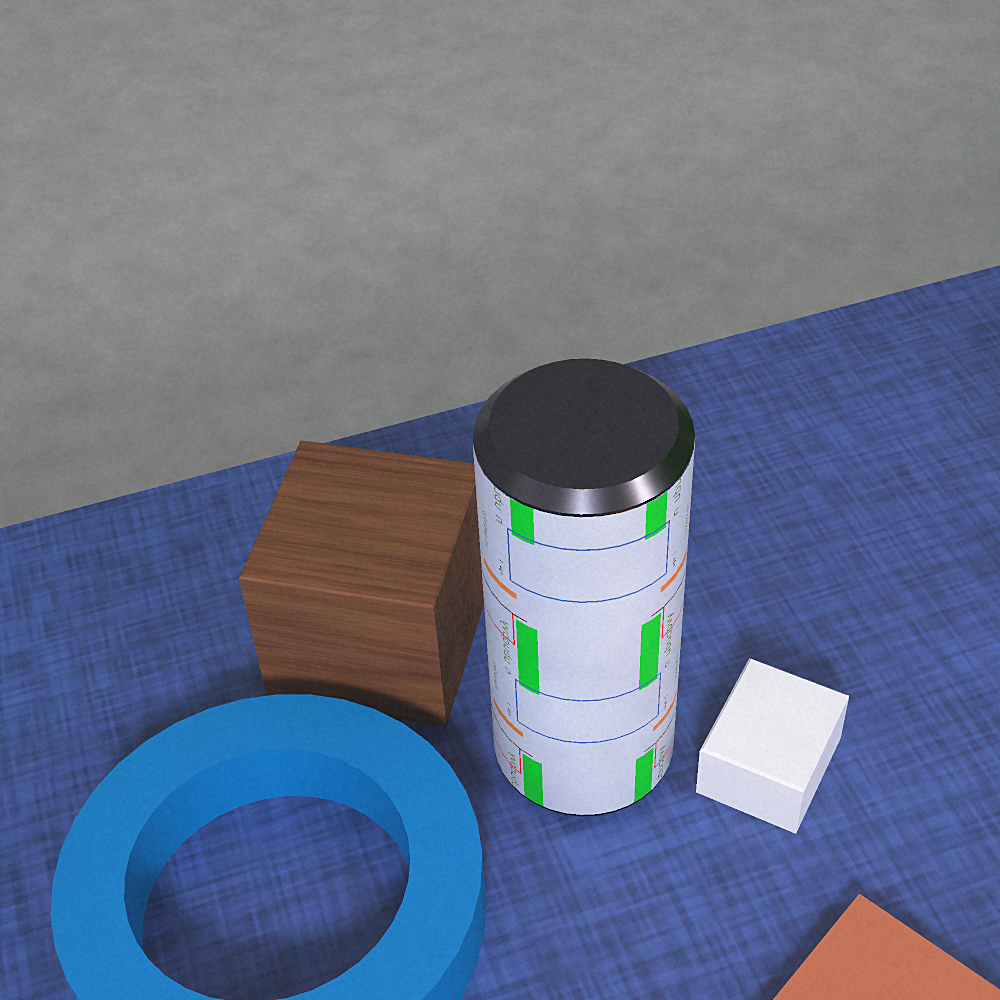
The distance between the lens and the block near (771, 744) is 44cm.
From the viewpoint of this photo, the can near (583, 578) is 38cm away.
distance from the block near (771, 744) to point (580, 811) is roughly 6cm
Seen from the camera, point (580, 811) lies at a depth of 45cm.
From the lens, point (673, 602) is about 40cm away.
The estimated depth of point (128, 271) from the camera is 214cm.
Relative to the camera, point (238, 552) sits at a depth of 53cm.
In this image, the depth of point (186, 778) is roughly 44cm.
